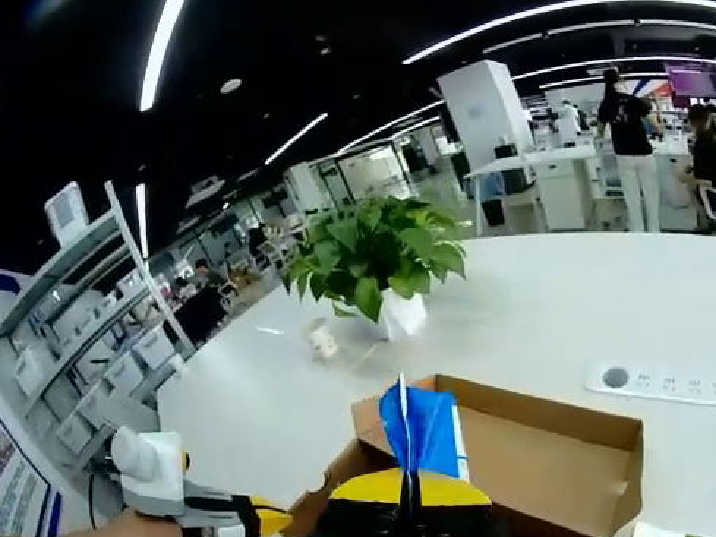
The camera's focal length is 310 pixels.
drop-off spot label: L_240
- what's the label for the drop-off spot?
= the drop-off spot is labelled L_240.
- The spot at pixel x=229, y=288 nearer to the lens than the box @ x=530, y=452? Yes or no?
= No.
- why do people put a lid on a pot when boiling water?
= a lid traps the heat so the water boils faster.
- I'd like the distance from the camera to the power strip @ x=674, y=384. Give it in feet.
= 0.7
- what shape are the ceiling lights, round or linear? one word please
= linear
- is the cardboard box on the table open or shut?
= it's open
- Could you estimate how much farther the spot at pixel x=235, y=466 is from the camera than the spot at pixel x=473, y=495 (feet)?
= 1.4
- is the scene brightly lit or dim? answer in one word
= bright
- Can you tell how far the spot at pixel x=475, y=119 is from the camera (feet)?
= 15.3
